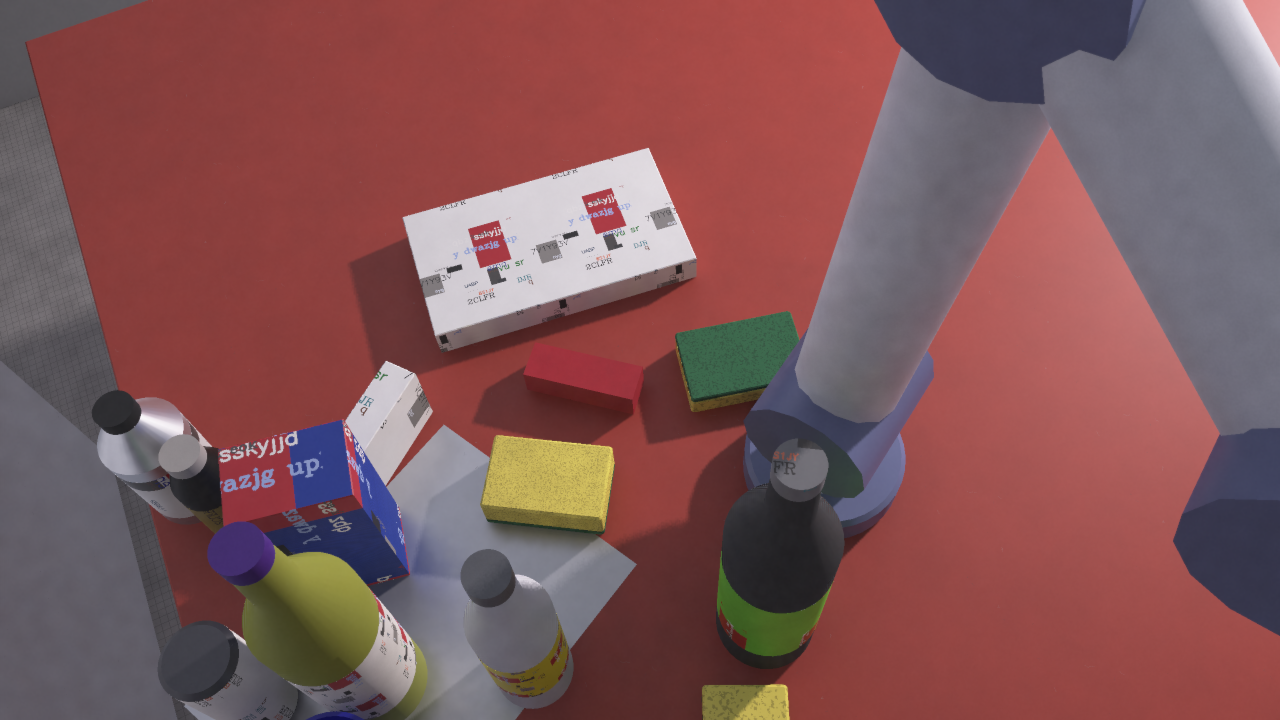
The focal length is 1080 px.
Between the bottle at pixel (x=320, y=626) and the box at pixel (x=547, y=249), the lens is nearest to the bottle.
Between the sponge at pixel (x=548, y=484) and the point at (x=601, y=141), the more distant from the lens is the point at (x=601, y=141).
The point at (x=534, y=377) sits 925 mm from the camera.
The depth of the point at (x=361, y=444) is 851 mm.
Relative to the camera, the point at (x=700, y=67) sits at a depth of 1128 mm.
From the viewpoint of this photo, the point at (x=611, y=197) is 1011 mm away.
